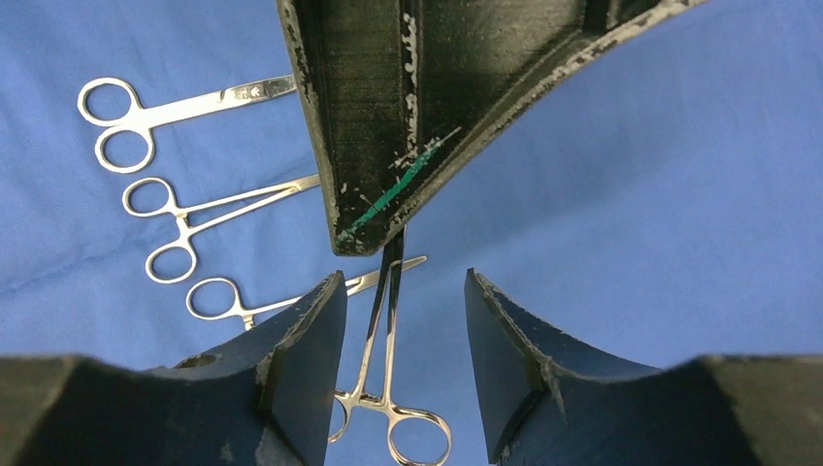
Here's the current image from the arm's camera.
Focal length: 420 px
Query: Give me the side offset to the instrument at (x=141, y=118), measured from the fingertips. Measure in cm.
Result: left 14.6
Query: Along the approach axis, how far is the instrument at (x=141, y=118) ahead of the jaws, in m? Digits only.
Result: 0.112
